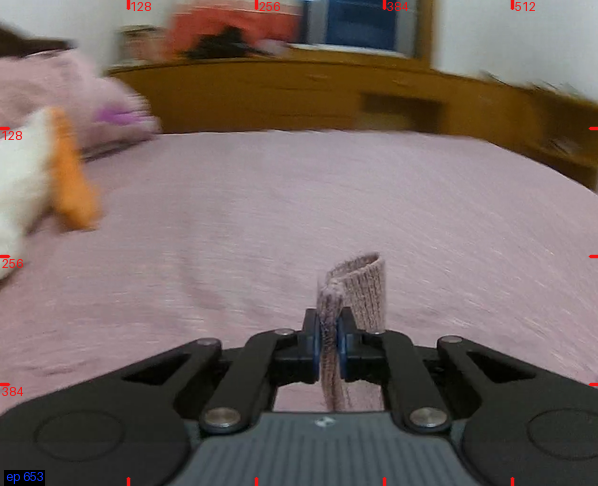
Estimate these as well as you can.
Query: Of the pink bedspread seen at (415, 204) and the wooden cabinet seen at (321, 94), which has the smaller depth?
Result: pink bedspread
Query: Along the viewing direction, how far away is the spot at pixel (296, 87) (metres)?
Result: 2.19
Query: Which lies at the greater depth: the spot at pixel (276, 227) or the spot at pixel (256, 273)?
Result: spot at pixel (276, 227)
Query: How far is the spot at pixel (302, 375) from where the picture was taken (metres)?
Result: 0.10
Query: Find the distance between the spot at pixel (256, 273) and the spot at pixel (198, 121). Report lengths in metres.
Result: 2.03
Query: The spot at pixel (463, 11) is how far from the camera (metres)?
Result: 2.32
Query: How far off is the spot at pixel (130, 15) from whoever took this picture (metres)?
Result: 2.10
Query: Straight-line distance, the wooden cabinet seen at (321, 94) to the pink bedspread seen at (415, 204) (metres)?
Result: 1.77
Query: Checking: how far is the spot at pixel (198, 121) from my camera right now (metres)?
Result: 2.21
